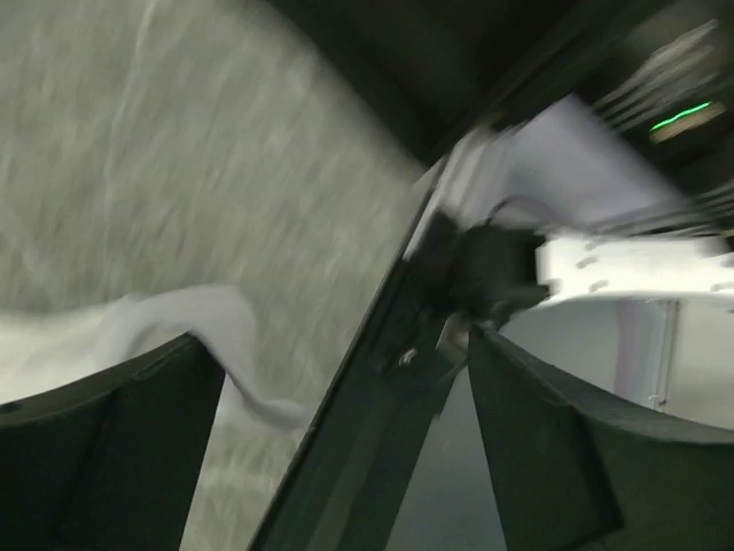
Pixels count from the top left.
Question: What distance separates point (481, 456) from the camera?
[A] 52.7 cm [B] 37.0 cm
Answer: A

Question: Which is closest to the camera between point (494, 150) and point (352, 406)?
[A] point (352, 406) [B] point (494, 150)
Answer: A

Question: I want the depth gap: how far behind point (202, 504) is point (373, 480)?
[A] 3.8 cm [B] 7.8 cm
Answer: B

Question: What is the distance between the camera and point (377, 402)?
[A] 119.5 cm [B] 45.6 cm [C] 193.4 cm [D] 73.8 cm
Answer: B

